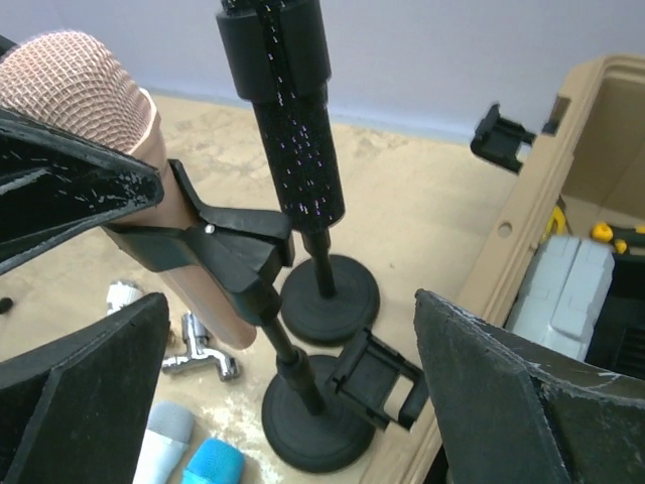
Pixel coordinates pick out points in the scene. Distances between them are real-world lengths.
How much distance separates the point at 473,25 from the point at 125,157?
19.00 inches

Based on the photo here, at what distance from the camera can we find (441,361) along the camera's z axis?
0.115 m

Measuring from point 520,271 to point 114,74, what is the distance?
0.266m

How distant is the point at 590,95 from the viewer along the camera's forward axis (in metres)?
0.376

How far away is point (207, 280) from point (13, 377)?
14.8 centimetres

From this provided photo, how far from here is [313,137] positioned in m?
0.228

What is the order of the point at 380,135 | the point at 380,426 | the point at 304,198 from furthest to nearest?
the point at 380,135, the point at 380,426, the point at 304,198

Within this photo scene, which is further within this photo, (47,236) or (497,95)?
(497,95)

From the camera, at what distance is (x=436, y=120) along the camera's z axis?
0.620m

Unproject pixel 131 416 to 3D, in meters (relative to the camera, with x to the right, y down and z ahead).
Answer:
(-0.046, 0.042, 0.101)

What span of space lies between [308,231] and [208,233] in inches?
3.98

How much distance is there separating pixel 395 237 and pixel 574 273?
23.8cm

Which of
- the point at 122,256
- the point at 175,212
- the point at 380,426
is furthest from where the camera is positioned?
the point at 122,256

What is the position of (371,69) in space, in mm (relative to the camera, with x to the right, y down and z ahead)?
(64, -232, 595)

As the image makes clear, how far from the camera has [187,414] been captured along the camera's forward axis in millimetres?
401

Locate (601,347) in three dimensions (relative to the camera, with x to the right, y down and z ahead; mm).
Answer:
(238, 90, 388)

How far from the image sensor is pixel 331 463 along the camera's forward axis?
38.4 centimetres

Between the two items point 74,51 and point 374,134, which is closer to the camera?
point 74,51

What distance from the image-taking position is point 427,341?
0.126 m

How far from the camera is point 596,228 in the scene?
1.576ft

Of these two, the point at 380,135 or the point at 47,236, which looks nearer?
the point at 47,236

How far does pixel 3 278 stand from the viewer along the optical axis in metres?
0.555

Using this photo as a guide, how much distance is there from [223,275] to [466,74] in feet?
1.619
